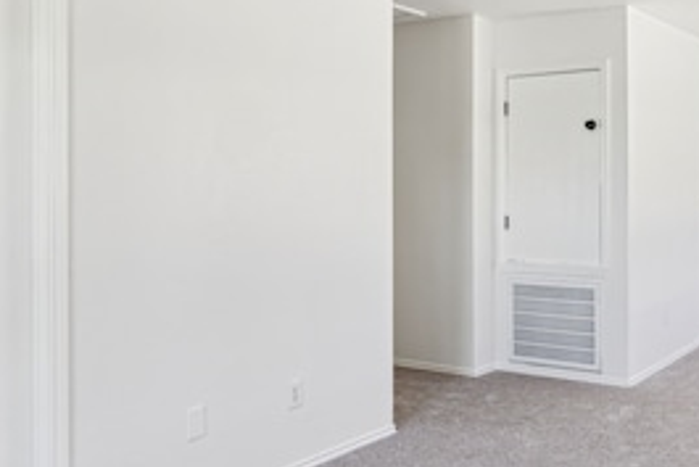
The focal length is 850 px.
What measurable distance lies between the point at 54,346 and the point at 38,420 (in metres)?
0.24

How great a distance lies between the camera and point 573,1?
481 centimetres

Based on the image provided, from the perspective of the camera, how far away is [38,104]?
3.01 metres

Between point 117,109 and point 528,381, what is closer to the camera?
point 117,109

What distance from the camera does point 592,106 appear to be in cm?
509

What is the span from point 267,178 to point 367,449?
4.57 ft

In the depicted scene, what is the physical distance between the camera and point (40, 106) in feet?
9.86

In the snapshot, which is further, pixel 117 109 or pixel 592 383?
pixel 592 383

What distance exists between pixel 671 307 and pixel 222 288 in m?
3.41

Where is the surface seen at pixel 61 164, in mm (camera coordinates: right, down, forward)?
(-908, -236, 3020)

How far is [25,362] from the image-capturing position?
10.1 ft

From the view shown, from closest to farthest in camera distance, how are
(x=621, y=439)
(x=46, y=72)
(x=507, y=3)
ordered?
(x=46, y=72)
(x=621, y=439)
(x=507, y=3)

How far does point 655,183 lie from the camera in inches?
211

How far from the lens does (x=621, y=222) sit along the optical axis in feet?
16.4

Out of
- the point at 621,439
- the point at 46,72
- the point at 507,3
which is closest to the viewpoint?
the point at 46,72

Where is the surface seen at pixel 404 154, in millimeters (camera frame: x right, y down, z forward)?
(390, -536, 5722)

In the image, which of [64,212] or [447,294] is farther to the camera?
[447,294]

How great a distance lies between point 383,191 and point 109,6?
161 centimetres

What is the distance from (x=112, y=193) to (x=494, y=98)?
3.02 meters

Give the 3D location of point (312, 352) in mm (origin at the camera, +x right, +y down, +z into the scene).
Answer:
(-137, 520, 3939)

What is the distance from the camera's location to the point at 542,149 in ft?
17.5

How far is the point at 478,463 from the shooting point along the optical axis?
12.6 ft

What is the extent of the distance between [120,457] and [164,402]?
23 centimetres
